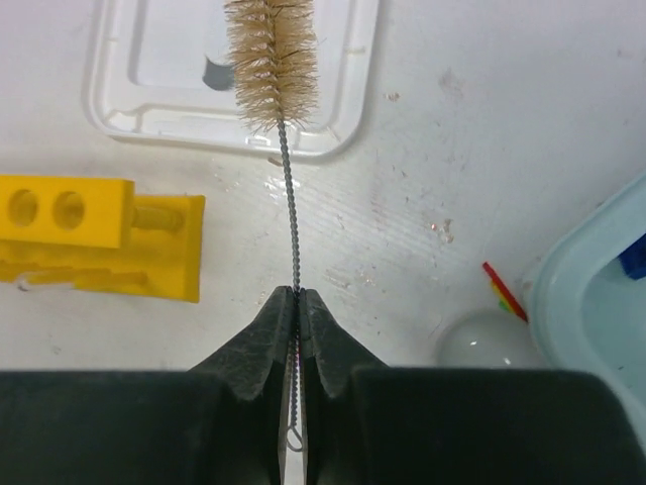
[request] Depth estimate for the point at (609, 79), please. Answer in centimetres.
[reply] approximately 27.6 cm
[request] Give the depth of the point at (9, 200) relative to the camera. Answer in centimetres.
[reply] approximately 24.7 cm
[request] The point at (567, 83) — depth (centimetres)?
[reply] approximately 28.0 cm
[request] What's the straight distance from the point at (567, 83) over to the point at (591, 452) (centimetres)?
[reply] approximately 30.5 cm
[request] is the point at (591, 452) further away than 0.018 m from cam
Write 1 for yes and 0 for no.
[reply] 1
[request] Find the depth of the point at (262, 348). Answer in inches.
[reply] approximately 3.5 in
